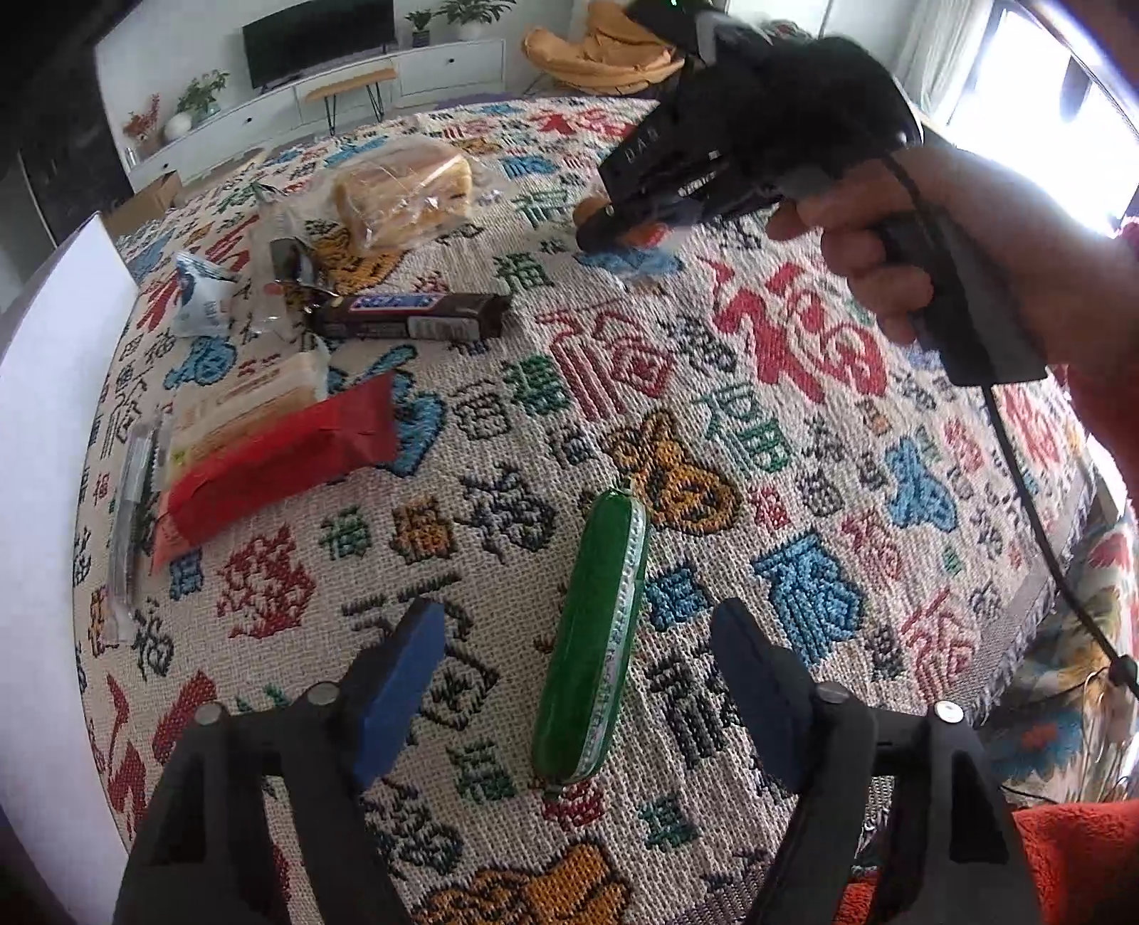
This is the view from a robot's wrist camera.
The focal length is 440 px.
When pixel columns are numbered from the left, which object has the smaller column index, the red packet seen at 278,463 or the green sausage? The red packet
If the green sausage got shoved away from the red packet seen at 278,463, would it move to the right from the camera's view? Yes
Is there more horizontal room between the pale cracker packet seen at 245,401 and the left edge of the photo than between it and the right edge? No
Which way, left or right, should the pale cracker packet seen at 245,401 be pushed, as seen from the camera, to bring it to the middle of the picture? Right
